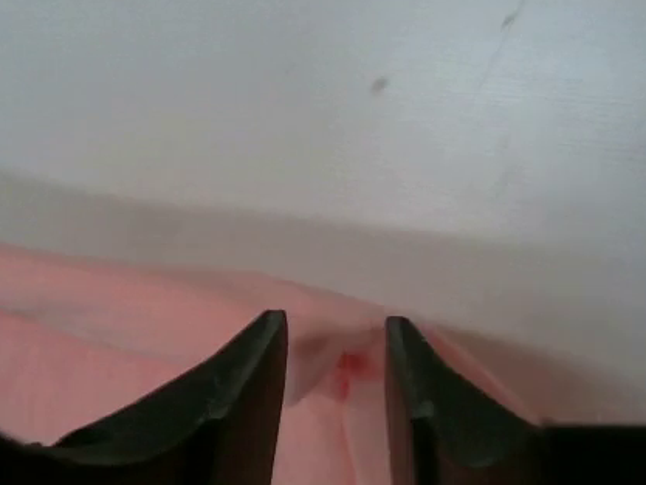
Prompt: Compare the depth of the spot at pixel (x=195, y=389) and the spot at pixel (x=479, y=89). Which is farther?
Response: The spot at pixel (x=479, y=89).

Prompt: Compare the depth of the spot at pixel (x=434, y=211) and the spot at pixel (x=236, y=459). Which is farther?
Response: The spot at pixel (x=434, y=211).

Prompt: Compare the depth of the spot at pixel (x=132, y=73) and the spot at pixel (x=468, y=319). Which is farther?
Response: The spot at pixel (x=132, y=73).

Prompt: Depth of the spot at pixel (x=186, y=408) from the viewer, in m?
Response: 0.088 metres.

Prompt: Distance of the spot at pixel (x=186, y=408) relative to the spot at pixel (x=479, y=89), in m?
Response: 0.269 metres.

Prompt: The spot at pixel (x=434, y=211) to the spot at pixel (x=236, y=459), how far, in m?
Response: 0.247 metres.

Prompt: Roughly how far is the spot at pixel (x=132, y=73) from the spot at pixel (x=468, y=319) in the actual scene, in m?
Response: 0.265 metres.

